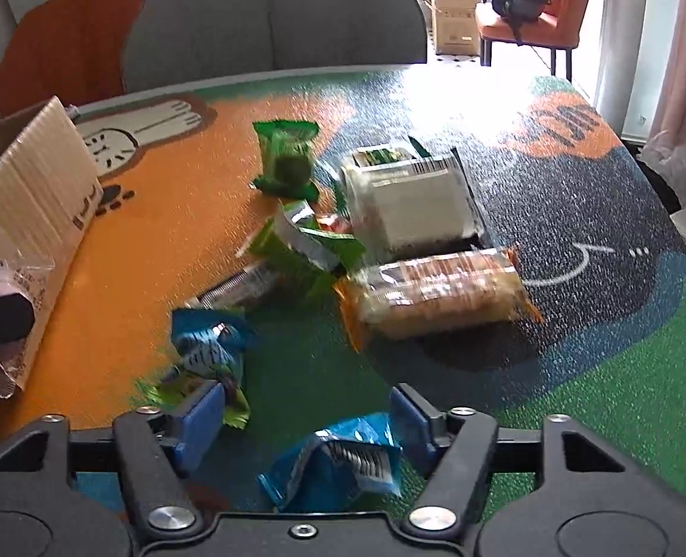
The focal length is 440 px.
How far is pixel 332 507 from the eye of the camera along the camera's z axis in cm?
14.5

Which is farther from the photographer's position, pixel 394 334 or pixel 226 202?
pixel 226 202

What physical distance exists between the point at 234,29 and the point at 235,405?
24.91 inches

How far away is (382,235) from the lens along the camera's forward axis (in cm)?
24.8

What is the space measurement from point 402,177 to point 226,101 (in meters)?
0.275

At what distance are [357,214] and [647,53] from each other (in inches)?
70.97

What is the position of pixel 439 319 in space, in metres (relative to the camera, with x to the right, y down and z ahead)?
(0.046, 0.019, 0.210)

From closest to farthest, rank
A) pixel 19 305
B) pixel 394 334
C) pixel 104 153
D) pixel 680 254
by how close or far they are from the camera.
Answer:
pixel 19 305
pixel 394 334
pixel 680 254
pixel 104 153

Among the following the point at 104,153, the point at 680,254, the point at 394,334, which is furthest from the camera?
the point at 104,153

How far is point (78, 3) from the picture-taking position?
708 millimetres

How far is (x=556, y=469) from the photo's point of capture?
6.8cm

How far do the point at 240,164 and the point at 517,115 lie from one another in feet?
0.830

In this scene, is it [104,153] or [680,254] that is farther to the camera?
[104,153]

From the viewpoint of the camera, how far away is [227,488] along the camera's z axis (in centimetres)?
17.7

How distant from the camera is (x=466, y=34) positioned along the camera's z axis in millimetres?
2186

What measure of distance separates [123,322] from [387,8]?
54.1cm

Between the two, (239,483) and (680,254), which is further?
(680,254)

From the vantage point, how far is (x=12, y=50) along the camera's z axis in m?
0.716

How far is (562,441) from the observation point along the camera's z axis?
3.07 inches

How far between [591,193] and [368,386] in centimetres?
22.3

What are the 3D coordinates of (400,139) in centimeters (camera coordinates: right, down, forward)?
(4.8, -11.3, 35.0)

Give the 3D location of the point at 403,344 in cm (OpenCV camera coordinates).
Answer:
(3.1, 3.3, 22.2)

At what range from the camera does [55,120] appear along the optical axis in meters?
0.258
